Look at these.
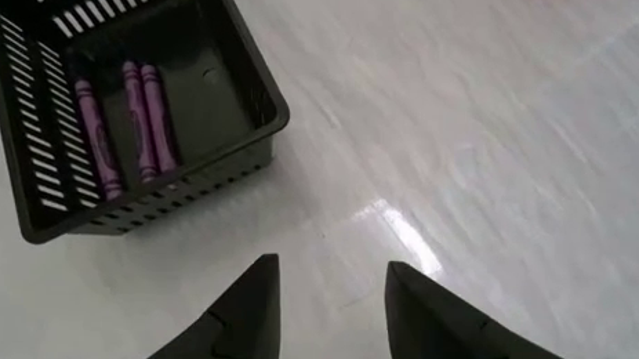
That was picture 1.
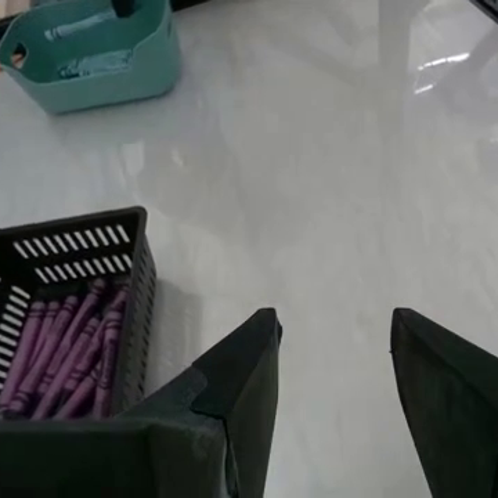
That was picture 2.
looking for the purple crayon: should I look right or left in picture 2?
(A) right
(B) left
B
